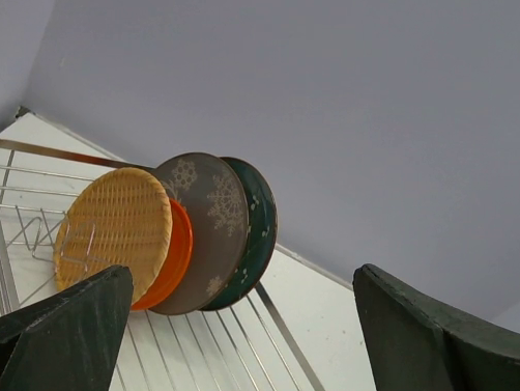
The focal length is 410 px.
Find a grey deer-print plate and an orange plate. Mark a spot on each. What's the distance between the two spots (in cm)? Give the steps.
Grey deer-print plate: at (209, 218), depth ≈ 51.1 cm
Orange plate: at (176, 260), depth ≈ 48.2 cm
Difference in the image plane ≈ 6.3 cm
Depth difference = 51.1 - 48.2 = 2.9 cm
Total distance = √(difference in the image plane² + depth difference²) = √(6.3² + 2.9²) = 6.9 cm
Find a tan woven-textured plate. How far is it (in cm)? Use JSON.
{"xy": [115, 228], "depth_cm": 47.0}
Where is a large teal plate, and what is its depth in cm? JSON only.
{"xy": [262, 223], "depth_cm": 49.2}
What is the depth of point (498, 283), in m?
0.978
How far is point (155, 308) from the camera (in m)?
0.507
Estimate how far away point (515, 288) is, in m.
0.989
